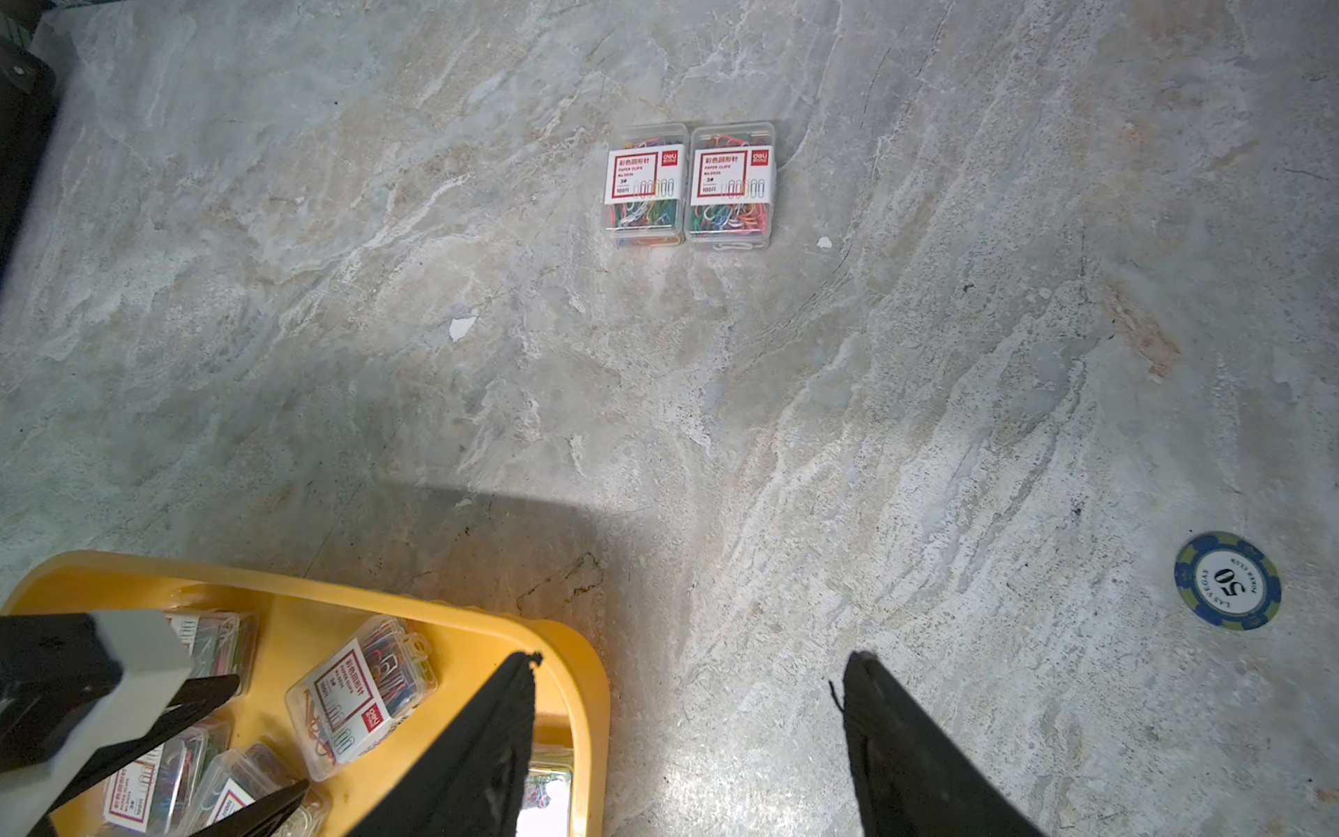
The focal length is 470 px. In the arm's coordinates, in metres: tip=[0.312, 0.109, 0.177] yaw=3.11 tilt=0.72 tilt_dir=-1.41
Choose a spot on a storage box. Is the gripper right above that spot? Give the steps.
Storage box: pixel (579, 667)
Spot straight below the gripper: (733, 591)
Offset right in the image: about -0.068 m
Offset up in the image: about -0.028 m
Image right, in the arm's axes = (cos(yaw), sin(yaw)) = (cos(3.11), sin(3.11)) = (-1.000, 0.032)
Image up, in the arm's axes = (-sin(yaw), cos(yaw)) = (-0.032, -1.000)
Move = offset right * image right + offset up * image up = -0.068 * (-1.000, 0.032) + (-0.028) * (-0.032, -1.000) = (0.069, 0.026) m
Goal = tip + move = (0.312, 0.109) + (0.069, 0.026) = (0.381, 0.135) m
Distance to move = sqrt(0.069^2 + 0.026^2) = 0.074 m
Lined up (within 0.02 m)? 0.074 >= 0.02, so no
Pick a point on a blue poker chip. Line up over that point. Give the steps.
Blue poker chip: pixel (1226, 579)
Spot straight below the gripper: (733, 591)
Offset right in the image: about 0.235 m
Offset up in the image: about 0.010 m
Image right, in the arm's axes = (cos(yaw), sin(yaw)) = (cos(3.11), sin(3.11)) = (-1.000, 0.032)
Image up, in the arm's axes = (-sin(yaw), cos(yaw)) = (-0.032, -1.000)
Move = offset right * image right + offset up * image up = 0.235 * (-1.000, 0.032) + 0.010 * (-0.032, -1.000) = (-0.235, -0.002) m
Goal = tip + move = (0.312, 0.109) + (-0.235, -0.002) = (0.077, 0.107) m
Distance to move = sqrt((-0.235)^2 + (-0.002)^2) = 0.235 m
Lined up before moving (within 0.02 m)? 0.235 >= 0.02, so no
